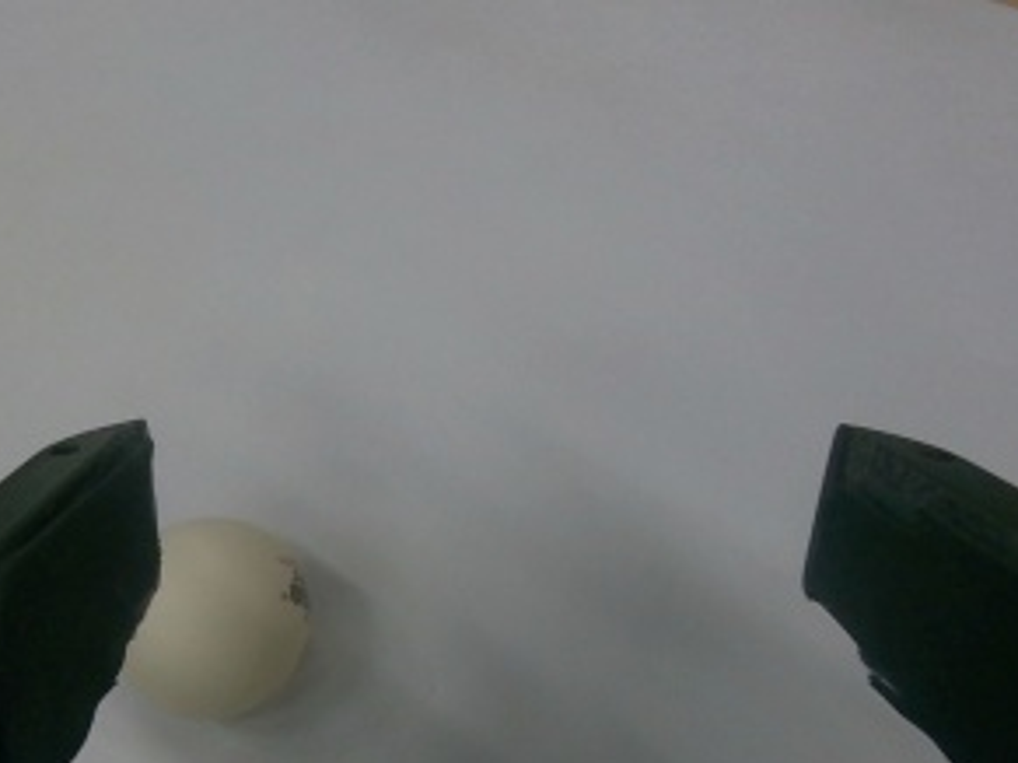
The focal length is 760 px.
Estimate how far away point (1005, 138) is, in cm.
27.4
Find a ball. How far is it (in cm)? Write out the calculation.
Position in the image: (225, 610)
Edges: (200, 717), (257, 529)
Apparent size = √((257 − 200)² + (717 − 529)²) = 196 px
Real size ≈ 3.8 cm
Distance = focal length × real size / apparent size = 760 × 3.8 / 196 = 14.7 cm
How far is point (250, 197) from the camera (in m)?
0.25
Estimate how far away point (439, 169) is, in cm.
26.2
